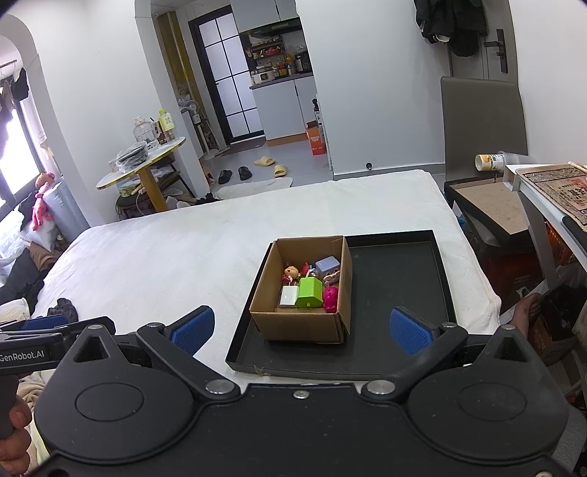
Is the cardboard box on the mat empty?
No, it has several colorful items in it.
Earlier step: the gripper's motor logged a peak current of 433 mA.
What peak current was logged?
433 mA
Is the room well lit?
Yes, the room is bright, with daylight coming in at the left.
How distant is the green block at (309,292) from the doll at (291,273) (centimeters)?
8.5 cm
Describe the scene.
A gripper with blue pads reaches toward a large white-covered surface, where a cardboard box of colorful items sits on a black mat. Around it are a small round-edged table, a chair and a cluttered white table. A kitchen area is visible through an opening at the back.
